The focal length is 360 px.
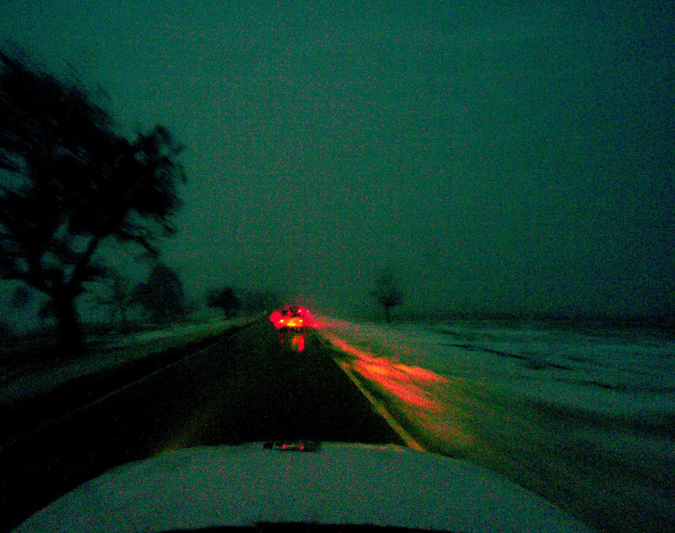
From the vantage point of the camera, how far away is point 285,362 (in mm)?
9549

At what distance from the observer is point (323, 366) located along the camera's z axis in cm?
908

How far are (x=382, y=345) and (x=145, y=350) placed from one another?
9112 millimetres

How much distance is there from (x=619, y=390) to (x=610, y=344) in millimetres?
14487

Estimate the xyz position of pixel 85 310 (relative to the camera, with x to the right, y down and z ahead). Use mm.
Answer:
(-9059, 1544, 11775)

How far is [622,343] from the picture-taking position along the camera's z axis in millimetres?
19019

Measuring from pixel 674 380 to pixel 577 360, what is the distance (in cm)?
328

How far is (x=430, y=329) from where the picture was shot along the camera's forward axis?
88.4 ft

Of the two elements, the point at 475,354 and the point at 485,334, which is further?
the point at 485,334

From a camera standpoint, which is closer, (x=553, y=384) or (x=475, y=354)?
(x=553, y=384)

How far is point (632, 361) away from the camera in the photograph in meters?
12.2

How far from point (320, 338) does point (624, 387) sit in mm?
12048

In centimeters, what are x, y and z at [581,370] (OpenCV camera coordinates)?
(608, 265, 982)

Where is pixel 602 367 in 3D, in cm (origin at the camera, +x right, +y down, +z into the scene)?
(685, 268, 1031)

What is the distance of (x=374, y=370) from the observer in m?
8.29

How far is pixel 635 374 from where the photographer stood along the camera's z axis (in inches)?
373

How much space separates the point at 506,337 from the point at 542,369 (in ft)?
40.7

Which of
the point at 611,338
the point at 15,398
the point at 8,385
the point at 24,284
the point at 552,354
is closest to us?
the point at 15,398

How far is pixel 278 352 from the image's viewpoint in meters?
11.8

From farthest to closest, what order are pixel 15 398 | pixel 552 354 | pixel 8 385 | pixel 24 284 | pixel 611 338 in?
pixel 611 338, pixel 552 354, pixel 24 284, pixel 8 385, pixel 15 398

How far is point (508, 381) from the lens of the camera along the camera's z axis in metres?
7.44

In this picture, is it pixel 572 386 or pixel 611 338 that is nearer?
pixel 572 386

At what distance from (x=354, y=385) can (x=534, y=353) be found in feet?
32.1
